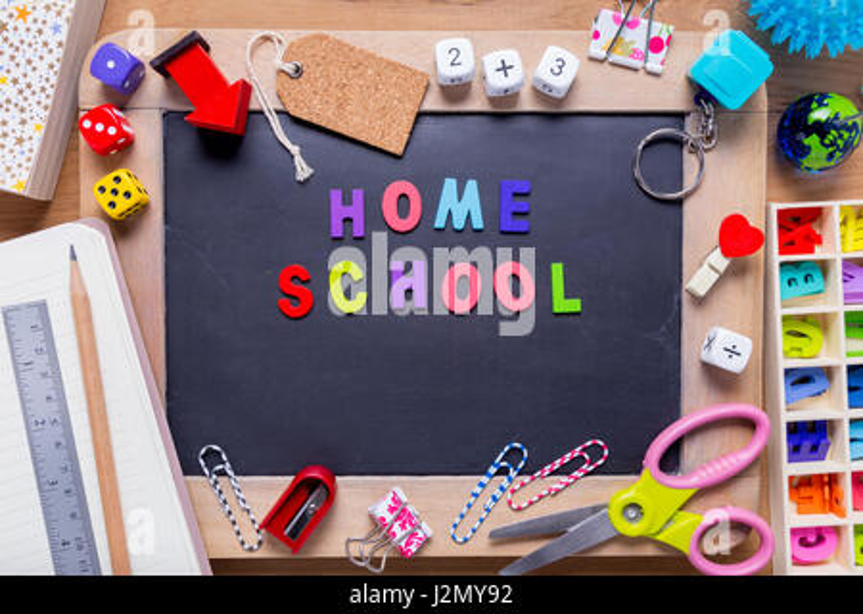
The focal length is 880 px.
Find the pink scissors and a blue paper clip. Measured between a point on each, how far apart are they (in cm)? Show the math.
Pink scissors: pixel (660, 505), depth: about 38.3 cm
Blue paper clip: pixel (493, 495), depth: about 38.8 cm
Gap in the image plane: about 7.3 cm
Depth gap = 38.8 - 38.3 = 0.5 cm
Total distance = sqrt(gap in the image plane^2 + depth gap^2) = sqrt(7.3^2 + 0.5^2) = 7.3 cm
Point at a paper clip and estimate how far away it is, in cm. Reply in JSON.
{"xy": [236, 494], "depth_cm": 38.7}
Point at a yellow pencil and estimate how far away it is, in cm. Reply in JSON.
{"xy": [96, 419], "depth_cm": 37.9}
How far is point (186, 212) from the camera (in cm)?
38.8
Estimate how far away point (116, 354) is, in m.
0.38
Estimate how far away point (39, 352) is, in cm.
38.3
